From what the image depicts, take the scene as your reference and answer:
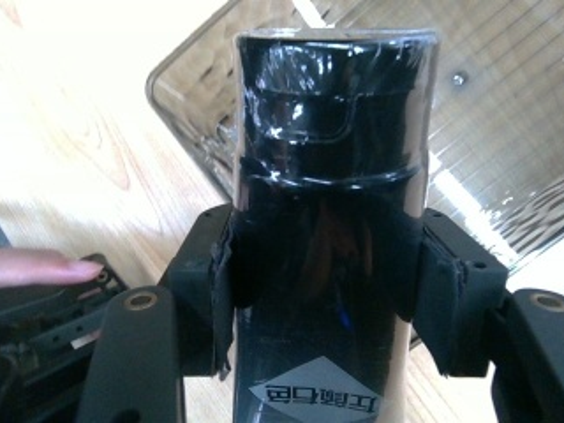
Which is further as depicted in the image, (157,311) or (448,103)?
(448,103)

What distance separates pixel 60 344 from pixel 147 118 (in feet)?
0.483

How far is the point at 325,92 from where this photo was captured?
6.4 cm

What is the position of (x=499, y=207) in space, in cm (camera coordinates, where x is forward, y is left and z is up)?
(20.5, -11.8, 0.2)

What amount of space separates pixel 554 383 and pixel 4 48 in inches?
14.45

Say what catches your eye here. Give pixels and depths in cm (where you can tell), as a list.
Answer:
- black bottle (333, 203): 7.1 cm
- clear brown plastic bin (531, 106)

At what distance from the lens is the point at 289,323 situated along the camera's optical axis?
7.9cm

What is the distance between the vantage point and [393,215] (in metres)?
0.074

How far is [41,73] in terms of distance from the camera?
27.7cm

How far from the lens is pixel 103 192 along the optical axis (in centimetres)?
26.2

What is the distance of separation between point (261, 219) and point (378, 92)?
0.032 m

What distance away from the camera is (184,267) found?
0.073 m

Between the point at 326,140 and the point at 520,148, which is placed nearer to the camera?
the point at 326,140

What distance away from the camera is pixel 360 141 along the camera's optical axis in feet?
0.219

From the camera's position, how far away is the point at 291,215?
0.239ft

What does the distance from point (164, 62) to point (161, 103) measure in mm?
18

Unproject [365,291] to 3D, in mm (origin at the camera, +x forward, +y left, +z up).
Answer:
(77, -17, -16)

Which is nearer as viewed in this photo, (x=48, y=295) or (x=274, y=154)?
(x=274, y=154)
